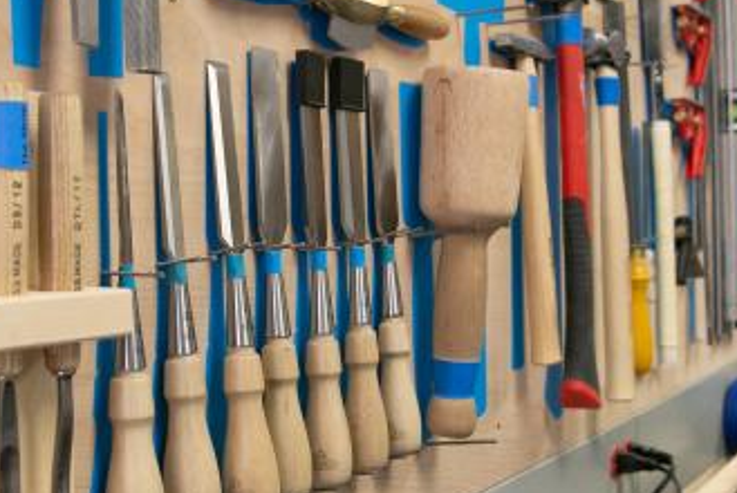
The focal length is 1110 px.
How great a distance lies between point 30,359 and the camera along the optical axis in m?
0.68

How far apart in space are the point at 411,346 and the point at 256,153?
271 millimetres

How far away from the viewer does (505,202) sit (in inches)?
41.2

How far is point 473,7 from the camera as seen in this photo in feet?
4.07

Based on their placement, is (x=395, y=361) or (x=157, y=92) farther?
(x=395, y=361)

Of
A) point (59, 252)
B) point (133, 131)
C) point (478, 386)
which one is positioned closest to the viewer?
point (59, 252)

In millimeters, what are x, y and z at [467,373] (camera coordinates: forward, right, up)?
(1046, 92, -118)

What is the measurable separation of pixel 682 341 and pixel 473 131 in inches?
39.6

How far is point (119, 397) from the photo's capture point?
0.73 meters

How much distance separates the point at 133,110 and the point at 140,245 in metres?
0.10

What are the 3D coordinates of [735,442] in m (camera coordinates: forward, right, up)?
(2.15, 0.70, -0.37)

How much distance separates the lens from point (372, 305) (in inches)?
39.6

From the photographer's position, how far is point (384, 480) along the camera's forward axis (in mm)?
1066

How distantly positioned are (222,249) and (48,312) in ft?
0.81

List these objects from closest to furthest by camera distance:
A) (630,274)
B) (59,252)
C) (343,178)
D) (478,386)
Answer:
(59,252) < (343,178) < (478,386) < (630,274)

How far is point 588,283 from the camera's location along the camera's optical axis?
4.30ft

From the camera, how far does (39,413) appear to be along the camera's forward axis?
0.68m

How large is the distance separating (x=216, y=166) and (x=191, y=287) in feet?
0.31

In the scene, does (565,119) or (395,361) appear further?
(565,119)

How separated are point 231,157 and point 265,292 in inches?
4.4

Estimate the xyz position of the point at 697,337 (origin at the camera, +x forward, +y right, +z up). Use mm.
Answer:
(1976, 580, -158)

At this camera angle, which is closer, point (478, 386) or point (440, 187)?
point (440, 187)

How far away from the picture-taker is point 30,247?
24.9 inches
